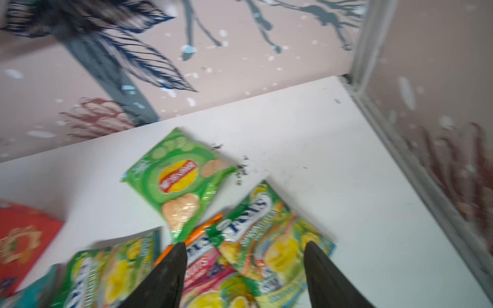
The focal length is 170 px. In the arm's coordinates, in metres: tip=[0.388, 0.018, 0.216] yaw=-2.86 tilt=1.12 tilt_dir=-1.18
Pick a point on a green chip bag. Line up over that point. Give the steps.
Green chip bag: pixel (181, 176)
Going straight down, the gripper lands at: (272, 273)
Offset right in the image ≈ -0.162 m
Offset up in the image ≈ 0.152 m
Image right, in the arm's axes = (cos(yaw), sin(yaw)) = (cos(-2.86), sin(-2.86)) = (-0.961, -0.278)
Image up, in the arm's axes = (-sin(yaw), cos(yaw)) = (0.278, -0.961)
Move = offset right × image right + offset up × image up = -0.162 × (-0.961, -0.278) + 0.152 × (0.278, -0.961) = (0.198, -0.101) m
New position = tip + move = (0.388, 0.018) + (0.198, -0.101) = (0.586, -0.083) m
Length of the move = √(0.198² + (-0.101)²) = 0.222 m
Lined up already (within 0.02 m)? 0.222 ≥ 0.02, so no
